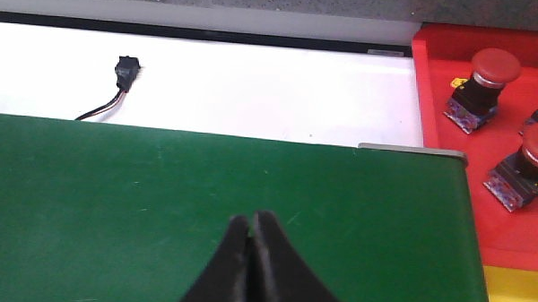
[request] For 'the gripper does not have the red button at (495,64) on its ___ side' to be inaccurate in the camera view, which word goes in the blank, right or left?
[reply] right
[request] To slide the red tray at (443,48) toward the centre of the photo, which side of it should you push on, right or left?
[reply] right
[request] Suppose the red button at (495,64) gets flicked horizontally so it leaves the picture as soon as possible. Does it go right or left?
[reply] right
